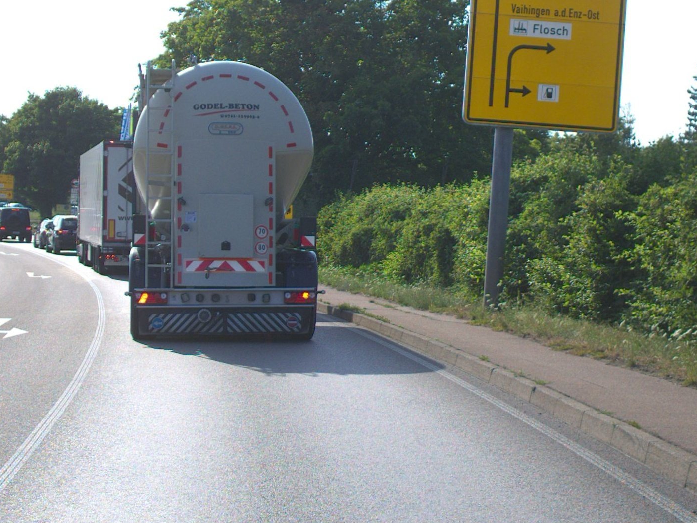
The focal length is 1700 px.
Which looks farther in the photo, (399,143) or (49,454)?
(399,143)

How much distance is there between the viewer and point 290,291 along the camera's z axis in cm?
2237

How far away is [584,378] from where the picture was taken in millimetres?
16526

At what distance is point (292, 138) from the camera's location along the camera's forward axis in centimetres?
2274

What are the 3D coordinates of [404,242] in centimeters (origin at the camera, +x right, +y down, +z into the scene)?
(132, -46, 4031)

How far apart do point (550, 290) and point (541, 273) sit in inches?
40.2

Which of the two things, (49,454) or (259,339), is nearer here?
(49,454)

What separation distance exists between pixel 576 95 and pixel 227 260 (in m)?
7.68

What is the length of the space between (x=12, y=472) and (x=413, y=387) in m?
6.67

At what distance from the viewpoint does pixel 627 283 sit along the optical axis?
2221 cm

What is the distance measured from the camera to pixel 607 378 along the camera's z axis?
1660cm

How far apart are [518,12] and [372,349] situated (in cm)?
773

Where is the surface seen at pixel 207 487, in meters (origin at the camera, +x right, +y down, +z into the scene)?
(-0.85, 1.35, 10.21)

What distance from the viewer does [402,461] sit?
1149 centimetres

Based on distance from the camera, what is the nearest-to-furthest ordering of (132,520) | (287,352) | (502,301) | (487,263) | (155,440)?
(132,520), (155,440), (287,352), (502,301), (487,263)

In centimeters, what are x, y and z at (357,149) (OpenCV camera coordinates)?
(31, -378, 5764)

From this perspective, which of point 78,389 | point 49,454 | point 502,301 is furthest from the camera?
point 502,301

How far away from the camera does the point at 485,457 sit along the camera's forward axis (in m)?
11.8

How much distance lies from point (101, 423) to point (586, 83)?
15574 millimetres

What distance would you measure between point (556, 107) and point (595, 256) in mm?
5004

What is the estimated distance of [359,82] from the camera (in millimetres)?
60619

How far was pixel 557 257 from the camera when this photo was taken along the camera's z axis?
2577 centimetres
